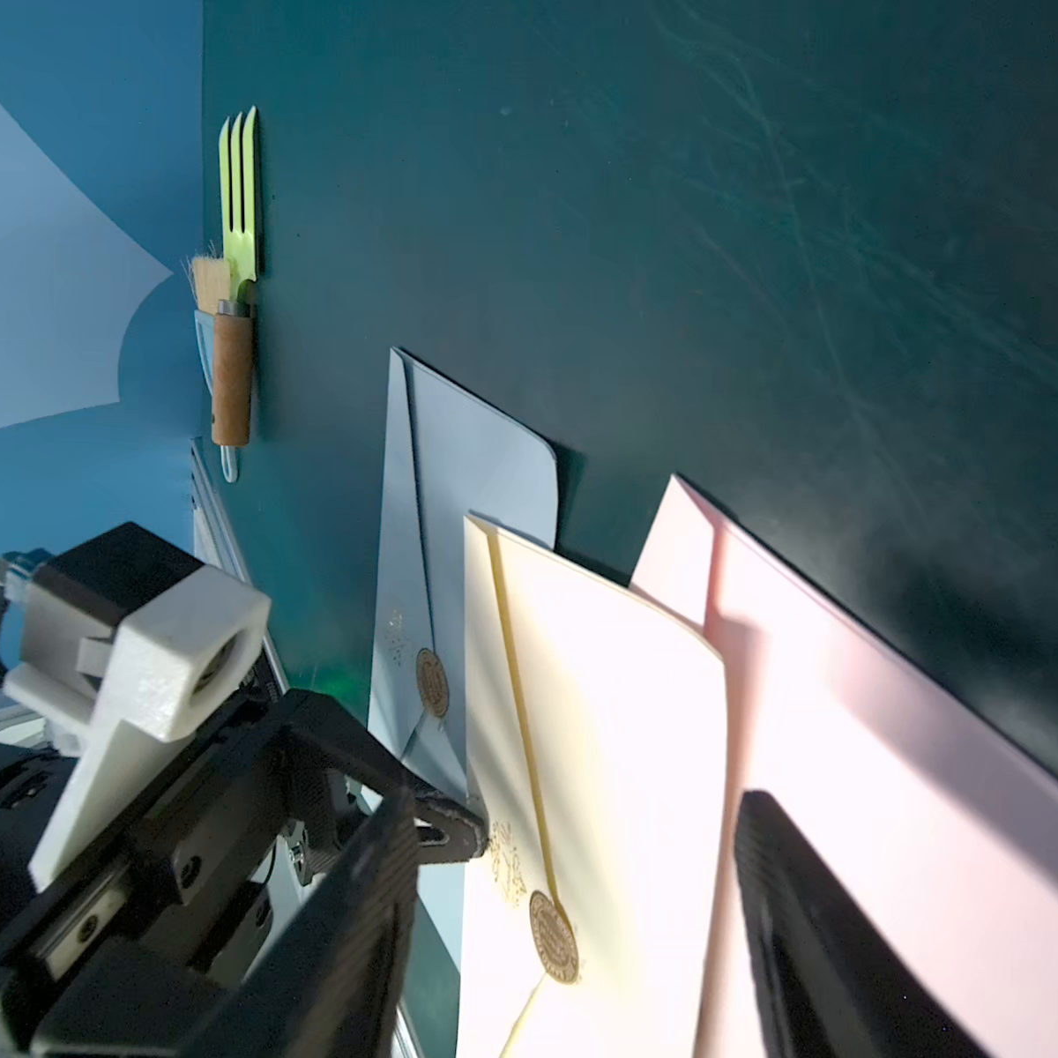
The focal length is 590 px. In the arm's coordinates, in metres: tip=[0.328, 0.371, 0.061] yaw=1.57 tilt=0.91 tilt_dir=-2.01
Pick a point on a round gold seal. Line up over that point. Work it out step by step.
Round gold seal: pixel (552, 934)
Where the gripper would land: (737, 733)
Offset right in the image ≈ -0.067 m
Offset up in the image ≈ -0.091 m
Image right, in the arm's axes = (cos(yaw), sin(yaw)) = (cos(1.57), sin(1.57)) = (0.001, 1.000)
Image up, in the arm's axes = (-sin(yaw), cos(yaw)) = (-1.000, 0.001)
Move = offset right × image right + offset up × image up = -0.067 × (0.001, 1.000) + (-0.091) × (-1.000, 0.001) = (0.091, -0.067) m
Target = tip + move = (0.328, 0.371) + (0.091, -0.067) = (0.419, 0.304) m
Distance to move = √(0.091² + (-0.067)²) = 0.113 m
Already lined up (within 0.02 m)? 0.113 ≥ 0.02, so no
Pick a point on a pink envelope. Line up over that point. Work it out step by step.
Pink envelope: pixel (951, 778)
Where the gripper would land: (737, 733)
Offset right in the image ≈ 0.039 m
Offset up in the image ≈ 0.009 m, ignoring height (the point only appears below the landing spot because of the viewpoint)
Image right, in the arm's axes = (cos(yaw), sin(yaw)) = (cos(1.57), sin(1.57)) = (0.001, 1.000)
Image up, in the arm's axes = (-sin(yaw), cos(yaw)) = (-1.000, 0.001)
Move = offset right × image right + offset up × image up = 0.039 × (0.001, 1.000) + 0.009 × (-1.000, 0.001) = (-0.009, 0.039) m
Target = tip + move = (0.328, 0.371) + (-0.009, 0.039) = (0.319, 0.410) m
Distance to move = √((-0.009)² + 0.039²) = 0.040 m
Already lined up (within 0.02 m)? 0.040 ≥ 0.02, so no
